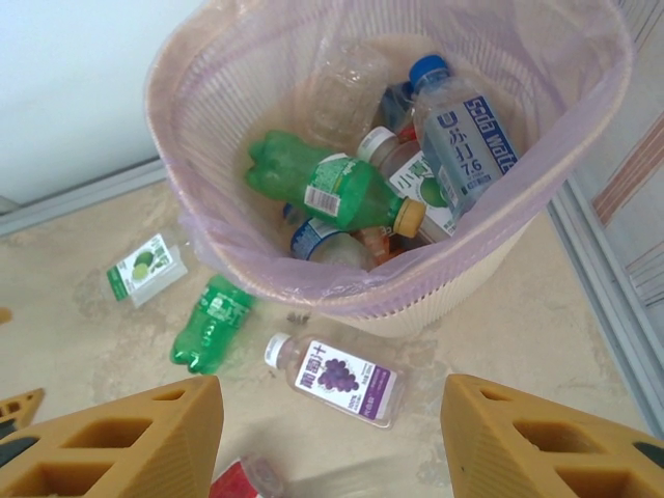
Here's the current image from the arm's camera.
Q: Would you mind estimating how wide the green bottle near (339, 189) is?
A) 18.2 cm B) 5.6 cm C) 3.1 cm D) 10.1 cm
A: B
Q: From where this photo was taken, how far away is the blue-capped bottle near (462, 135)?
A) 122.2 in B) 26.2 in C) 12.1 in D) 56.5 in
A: C
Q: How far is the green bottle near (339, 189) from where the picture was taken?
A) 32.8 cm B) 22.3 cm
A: A
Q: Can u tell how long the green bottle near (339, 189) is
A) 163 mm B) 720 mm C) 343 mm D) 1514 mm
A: A
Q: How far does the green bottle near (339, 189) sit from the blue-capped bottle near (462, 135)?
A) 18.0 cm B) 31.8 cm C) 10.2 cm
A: C
